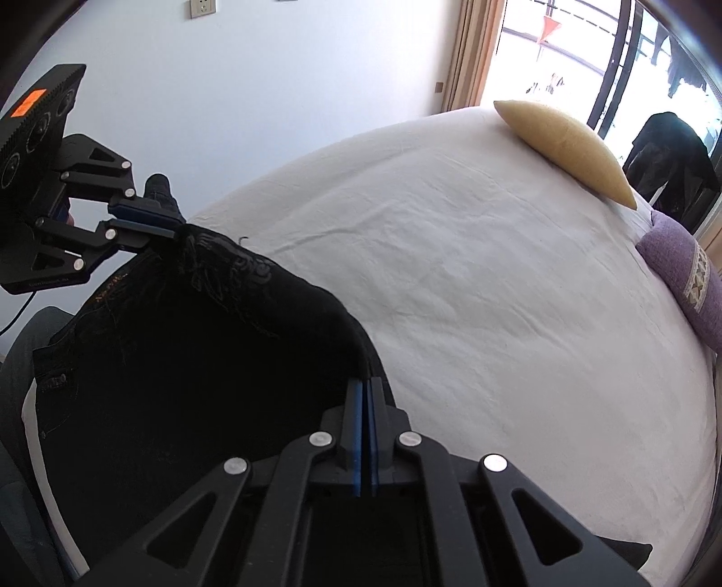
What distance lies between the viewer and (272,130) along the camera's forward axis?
3.373 ft

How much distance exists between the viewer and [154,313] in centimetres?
18.0

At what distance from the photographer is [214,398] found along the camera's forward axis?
16.3cm

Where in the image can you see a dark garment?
(668, 163)

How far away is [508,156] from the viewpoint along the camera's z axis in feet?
1.505

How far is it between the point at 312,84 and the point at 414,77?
779mm

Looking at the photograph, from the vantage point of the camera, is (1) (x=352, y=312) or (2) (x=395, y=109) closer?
(1) (x=352, y=312)

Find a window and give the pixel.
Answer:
(563, 58)

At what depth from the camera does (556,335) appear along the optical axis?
24.9cm

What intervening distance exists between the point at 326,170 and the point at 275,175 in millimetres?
69

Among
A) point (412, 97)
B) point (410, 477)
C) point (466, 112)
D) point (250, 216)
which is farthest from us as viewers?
point (412, 97)

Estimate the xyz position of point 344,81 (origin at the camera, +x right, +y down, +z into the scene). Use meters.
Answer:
(-0.084, -1.180, 1.052)

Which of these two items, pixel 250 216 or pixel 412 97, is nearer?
pixel 250 216

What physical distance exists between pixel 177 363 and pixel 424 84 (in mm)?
2064

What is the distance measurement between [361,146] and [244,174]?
0.996m

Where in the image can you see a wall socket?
(202, 7)

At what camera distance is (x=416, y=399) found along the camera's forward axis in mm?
205

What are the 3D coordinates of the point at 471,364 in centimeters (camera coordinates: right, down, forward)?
(9.7, 4.7, 22.4)

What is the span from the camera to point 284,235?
0.273 metres

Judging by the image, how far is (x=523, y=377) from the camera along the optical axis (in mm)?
223
